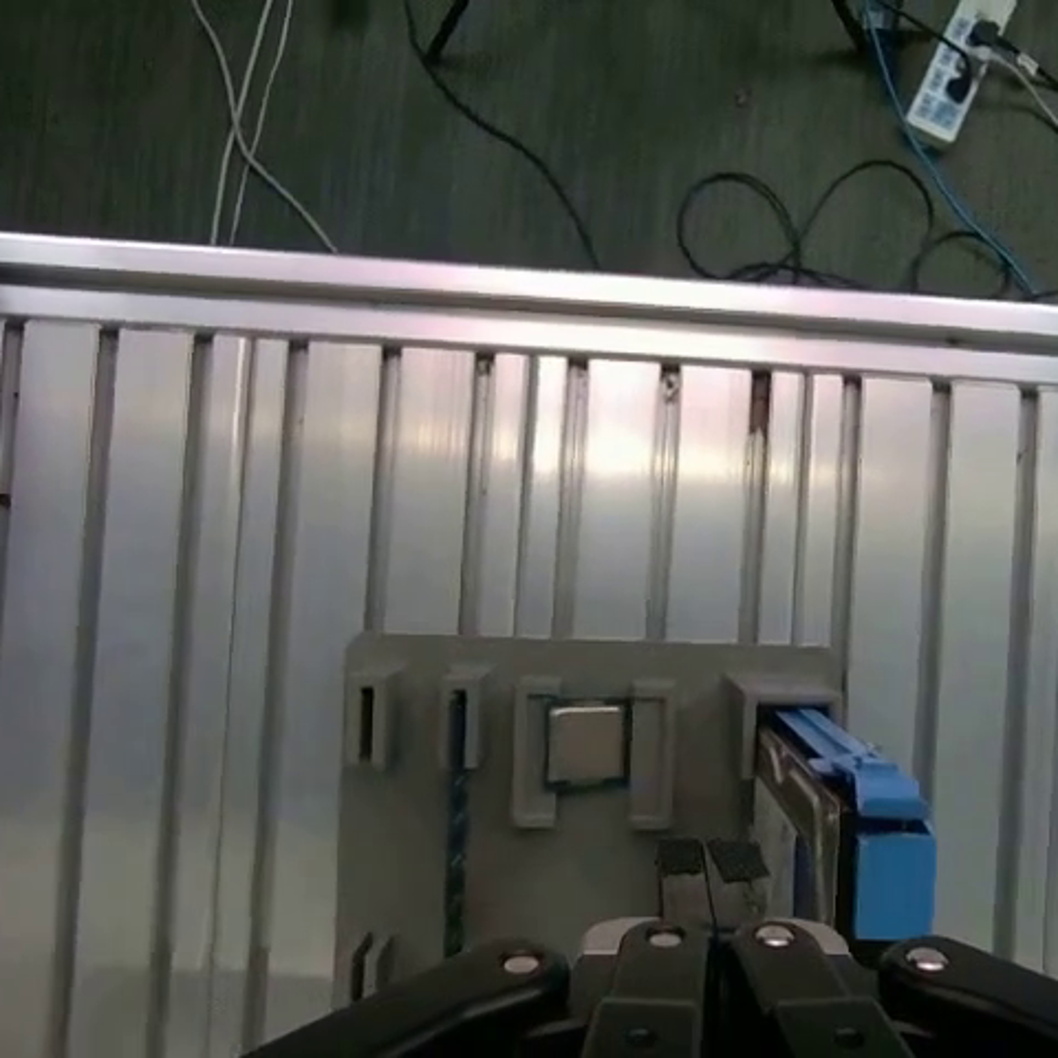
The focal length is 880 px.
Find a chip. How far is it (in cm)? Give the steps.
Position in the image: (591, 748)
Opposite edges: (587, 702), (587, 785)
Size in pixels = 785 - 702 = 83 px
Real size ≈ 3.4 cm
Distance = focal length * real size / size in pixels = 880 * 3.4 / 83 = 36.0 cm
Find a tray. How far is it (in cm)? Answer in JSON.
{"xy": [402, 884], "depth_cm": 36.0}
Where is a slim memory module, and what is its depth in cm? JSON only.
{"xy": [459, 827], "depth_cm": 35.0}
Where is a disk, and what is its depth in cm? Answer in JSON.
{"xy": [858, 823], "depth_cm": 21.9}
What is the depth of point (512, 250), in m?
1.227
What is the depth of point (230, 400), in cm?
37.2
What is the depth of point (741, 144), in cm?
124.2
